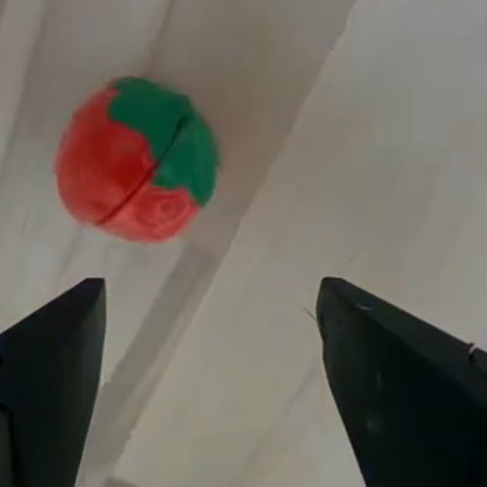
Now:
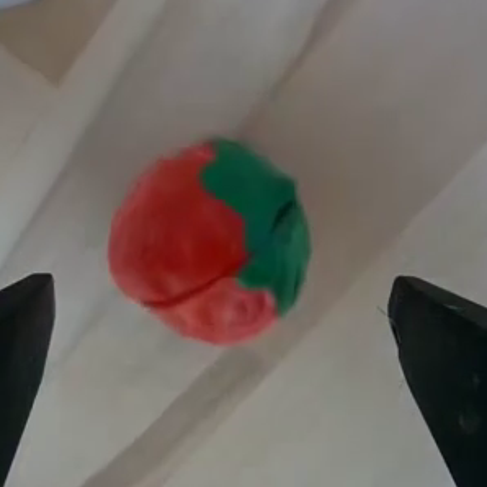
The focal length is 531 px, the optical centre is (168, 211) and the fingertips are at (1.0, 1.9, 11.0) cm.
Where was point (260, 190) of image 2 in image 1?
[158, 111]
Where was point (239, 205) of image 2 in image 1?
[142, 126]
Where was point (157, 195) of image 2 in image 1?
[80, 135]
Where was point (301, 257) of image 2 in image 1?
[208, 153]
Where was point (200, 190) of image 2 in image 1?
[110, 123]
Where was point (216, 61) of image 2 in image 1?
[108, 14]
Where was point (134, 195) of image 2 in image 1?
[64, 140]
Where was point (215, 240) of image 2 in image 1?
[130, 158]
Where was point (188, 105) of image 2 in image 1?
[96, 56]
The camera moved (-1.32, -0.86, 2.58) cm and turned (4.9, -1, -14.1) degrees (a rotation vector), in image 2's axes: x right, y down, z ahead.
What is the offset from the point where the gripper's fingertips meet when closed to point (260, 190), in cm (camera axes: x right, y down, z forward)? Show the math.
Same point in image 1: (158, 111)
Lens distortion: small
Corrected for the turn = (158, 111) rotated by (-4.9, 1, 14.1) degrees = (186, 159)
Parallax in x = 186 - 260 = -74 px
Pixels from centre = 186 - 168 = 18 px
Depth = (focal length * move right - pixels from centre * move ahead) / parallax = (531 * (-1.32) - 18 * 2.58) / (-74) = (-700.92 - 46.44) / (-74) = -747.36 / (-74) = 10.1 cm
Right of the camera = (x - centre x) * depth / focal length = (260 - 168) * 10.1 / 531 = 1.7 cm
Down from the camera = (y - centre y) * depth / focal length = (190 - 211) * 10.1 / 531 = -0.4 cm
Offset = (right, down, depth) - fingertips = (1.7, -0.4, 10.1) - (1.0, 1.9, 11.0) = (0.7, -2.3, -0.9) cm
Would closing now pinch that exact spot? no
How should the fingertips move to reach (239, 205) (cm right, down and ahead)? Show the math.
Same point in image 1: (142, 126)
Lens distortion: small
Corrected for the turn = (142, 126) rotated by (-4.9, 1, 14.1) degrees = (167, 169)
Parallax in x = 167 - 239 = -72 px
Pixels from centre = 167 - 168 = -1 px
Depth = (focal length * move right - pixels from centre * move ahead) / parallax = (531 * (-1.32) - (-1) * 2.58) / (-72) = (-700.92 - (-2.58)) / (-72) = -698.34 / (-72) = 9.7 cm
Right of the camera = (x - centre x) * depth / focal length = (239 - 168) * 9.7 / 531 = 1.3 cm
Down from the camera = (y - centre y) * depth / focal length = (205 - 211) * 9.7 / 531 = -0.1 cm
Offset = (right, down, depth) - fingertips = (1.3, -0.1, 9.7) - (1.0, 1.9, 11.0) = (0.3, -2.0, -1.3) cm
Would closing now pinch that exact spot? no
